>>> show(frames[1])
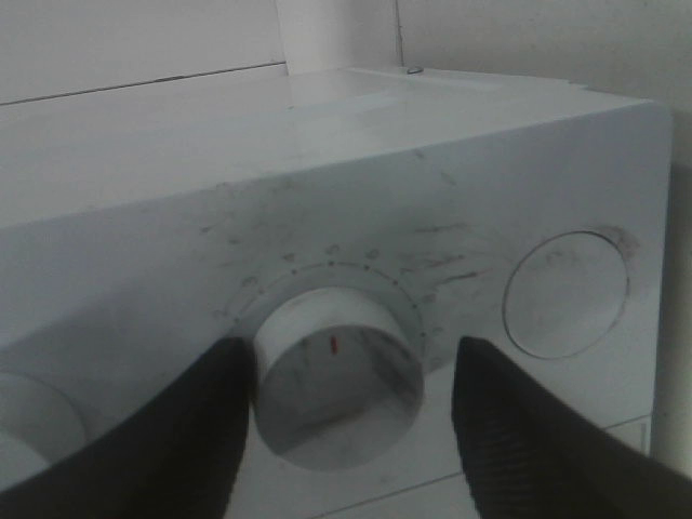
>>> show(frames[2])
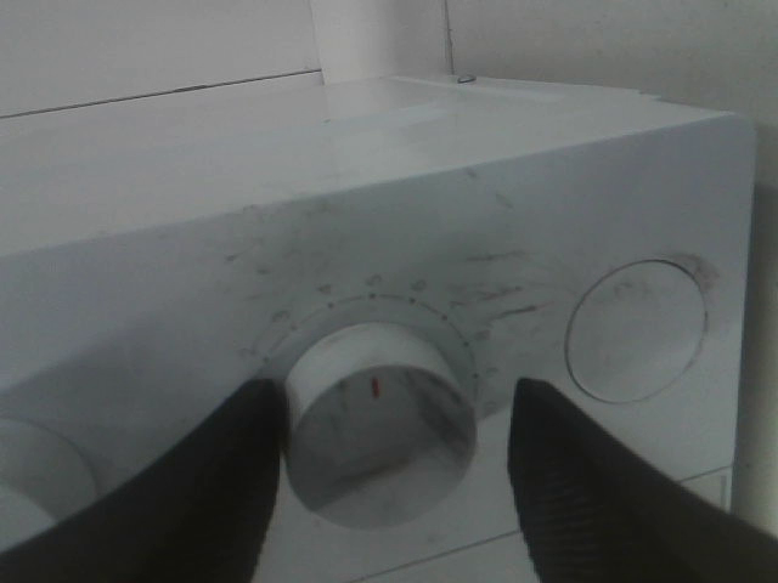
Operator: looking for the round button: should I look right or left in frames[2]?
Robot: right
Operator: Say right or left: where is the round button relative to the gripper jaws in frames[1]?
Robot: right
